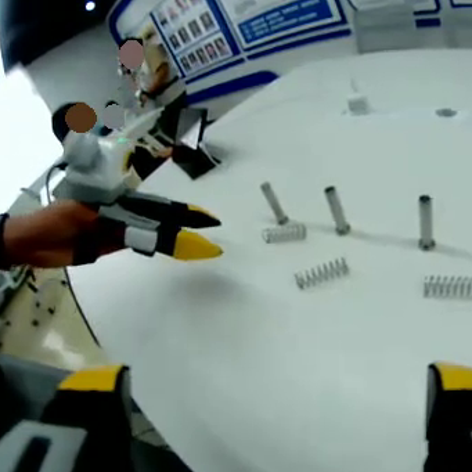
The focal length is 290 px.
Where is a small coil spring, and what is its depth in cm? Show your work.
Pixel: (328, 270)
Opposite edges: (297, 281), (347, 265)
Span in the image = √((347 - 297)² + (281 - 265)²) = 52 px
Actual span ≈ 5.1 cm
Depth = focal length × actual span / span in the image = 290 × 5.1 / 52 = 28.4 cm
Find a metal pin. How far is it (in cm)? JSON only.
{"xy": [332, 197], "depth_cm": 28.0}
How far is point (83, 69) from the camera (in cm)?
315.8
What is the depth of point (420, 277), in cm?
23.5
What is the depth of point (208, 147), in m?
0.705
